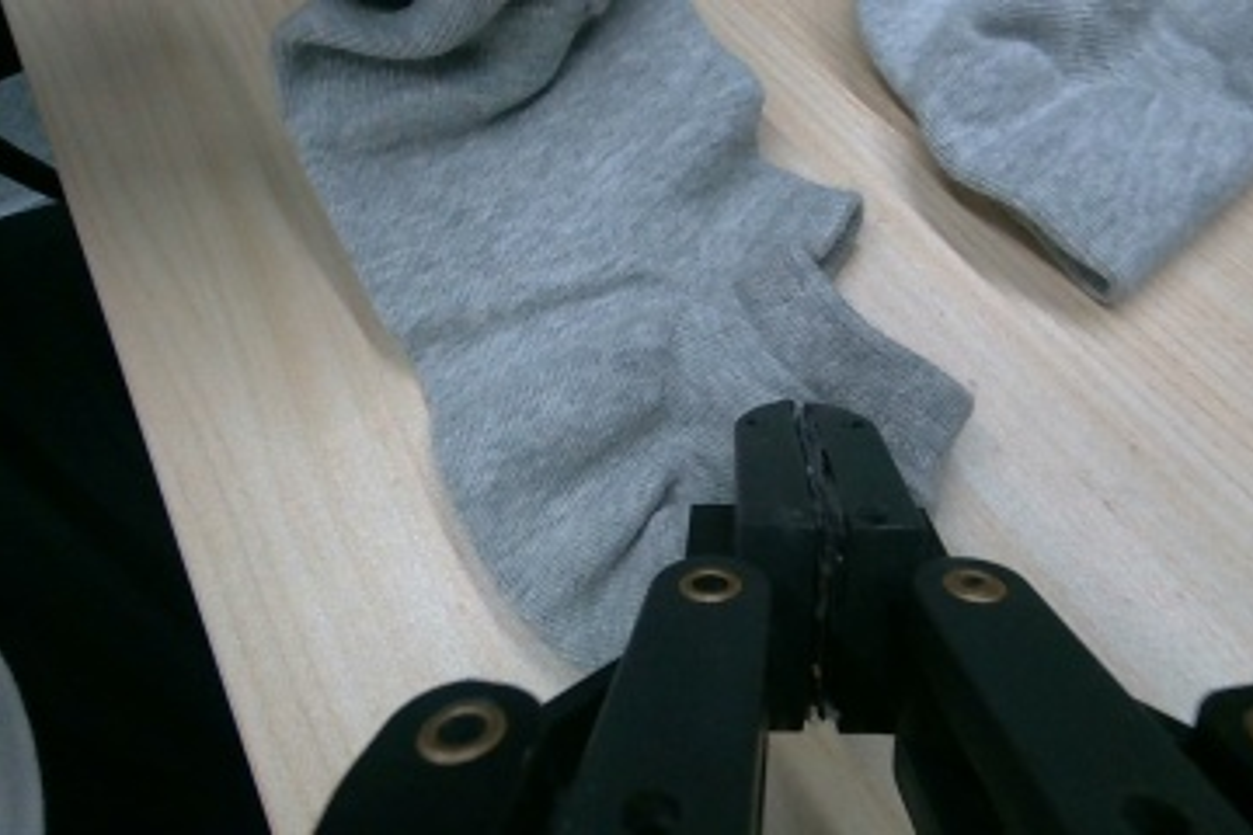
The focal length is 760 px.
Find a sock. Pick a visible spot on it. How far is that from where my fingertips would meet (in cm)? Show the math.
Where the fingertips would meet: pixel (792, 475), depth ≈ 11.2 cm
Sock: pixel (593, 259), depth ≈ 13.4 cm
Ahead = object depth - fingertip depth = 13.4 - 11.2 = 2.2 cm
Right of the fingertips ≈ -3.3 cm
Down from the fingertips ≈ -3.7 cm
Straight-line distance = √(ahead² + right² + down²) = √(2.2² + (-3.3)² + (-3.7)²) = 5.4 cm
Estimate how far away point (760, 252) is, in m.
0.126
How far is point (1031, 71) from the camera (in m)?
0.134
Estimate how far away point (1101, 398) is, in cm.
12.1
